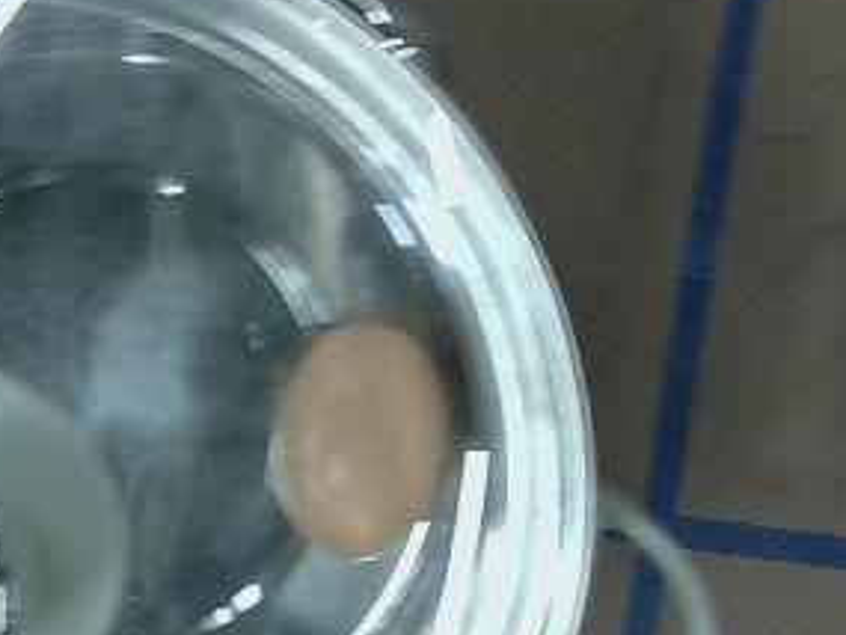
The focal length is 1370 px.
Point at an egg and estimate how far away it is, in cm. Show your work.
Pixel: (363, 416)
Edge pixels: (362, 321), (362, 559)
Size in pixels = 559 − 321 = 238 px
Physical size ≈ 5.3 cm
Distance = focal length × physical size ÷ size in pixels = 1370 × 5.3 ÷ 238 = 30.5 cm
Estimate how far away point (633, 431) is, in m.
0.398
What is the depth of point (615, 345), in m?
0.397
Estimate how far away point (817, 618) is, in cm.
40.1
